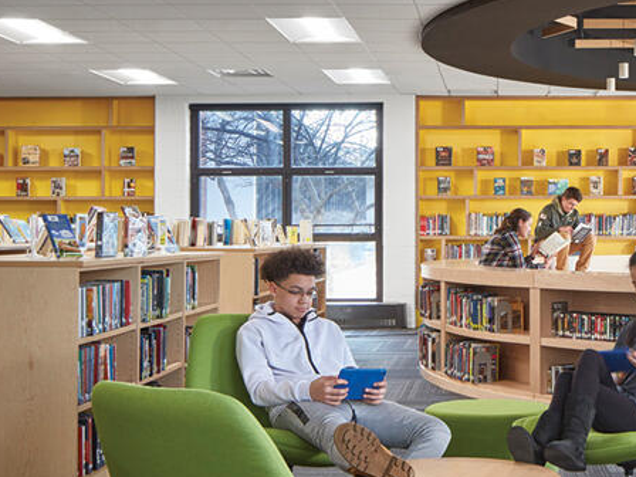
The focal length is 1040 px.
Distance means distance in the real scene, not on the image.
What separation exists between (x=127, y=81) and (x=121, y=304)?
24.3ft

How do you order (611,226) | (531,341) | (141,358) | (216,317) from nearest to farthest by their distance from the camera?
(216,317)
(141,358)
(531,341)
(611,226)

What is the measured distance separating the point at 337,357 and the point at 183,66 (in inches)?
293

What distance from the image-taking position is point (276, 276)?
4.11 meters

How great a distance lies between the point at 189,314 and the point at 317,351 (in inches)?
93.0

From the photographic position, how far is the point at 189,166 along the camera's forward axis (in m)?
13.6

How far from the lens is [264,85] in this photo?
12.4m

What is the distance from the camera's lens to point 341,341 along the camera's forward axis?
13.9 ft

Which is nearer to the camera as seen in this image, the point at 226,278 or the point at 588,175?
the point at 226,278

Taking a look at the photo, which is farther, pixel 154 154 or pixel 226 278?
pixel 154 154

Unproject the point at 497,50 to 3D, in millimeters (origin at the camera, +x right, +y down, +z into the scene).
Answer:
(1592, -1666, 9065)

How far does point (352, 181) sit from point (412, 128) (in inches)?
41.5

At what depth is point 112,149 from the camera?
13832 millimetres

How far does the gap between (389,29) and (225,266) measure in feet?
8.23

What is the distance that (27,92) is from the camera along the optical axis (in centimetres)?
1337

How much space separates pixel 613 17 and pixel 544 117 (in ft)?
10.8

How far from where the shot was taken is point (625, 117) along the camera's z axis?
12.7 meters

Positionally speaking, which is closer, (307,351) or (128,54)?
(307,351)

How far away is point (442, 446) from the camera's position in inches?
155

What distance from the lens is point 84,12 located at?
28.0 feet

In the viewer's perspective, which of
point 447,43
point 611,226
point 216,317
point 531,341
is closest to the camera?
point 216,317

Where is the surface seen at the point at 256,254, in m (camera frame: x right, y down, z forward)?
(-0.49, 0.13, 8.65)

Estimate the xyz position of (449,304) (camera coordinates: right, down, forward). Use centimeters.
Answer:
(103, 51, 804)
